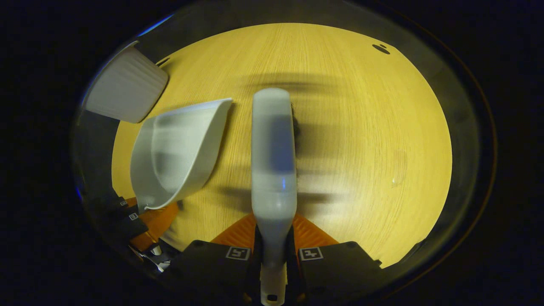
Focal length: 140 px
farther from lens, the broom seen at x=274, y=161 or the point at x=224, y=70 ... point at x=224, y=70
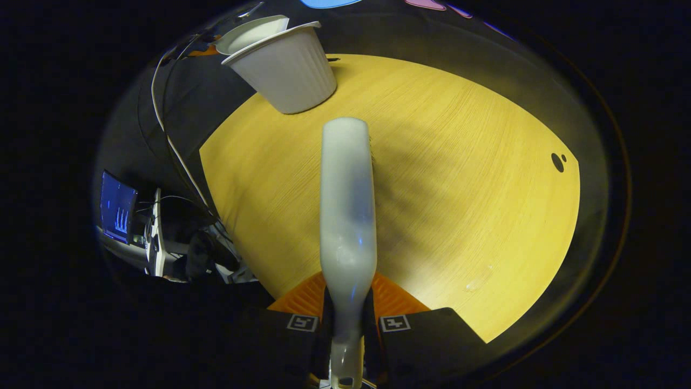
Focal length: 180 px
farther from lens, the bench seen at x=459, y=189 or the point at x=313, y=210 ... point at x=313, y=210
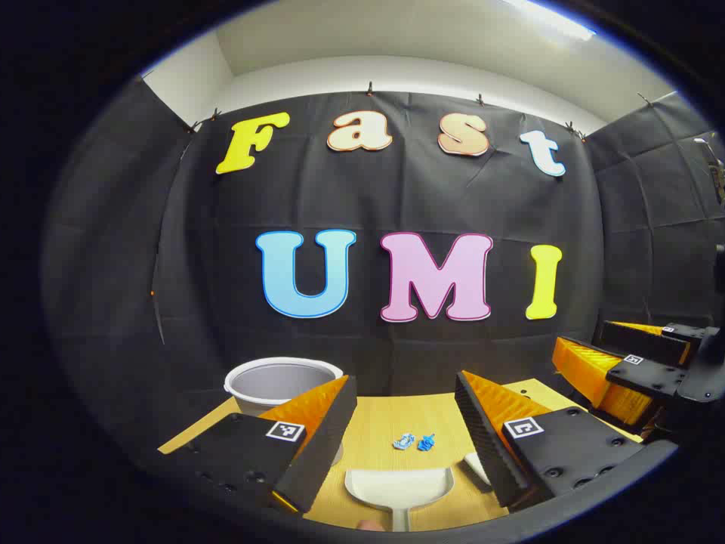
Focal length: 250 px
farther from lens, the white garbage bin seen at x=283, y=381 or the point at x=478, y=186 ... point at x=478, y=186
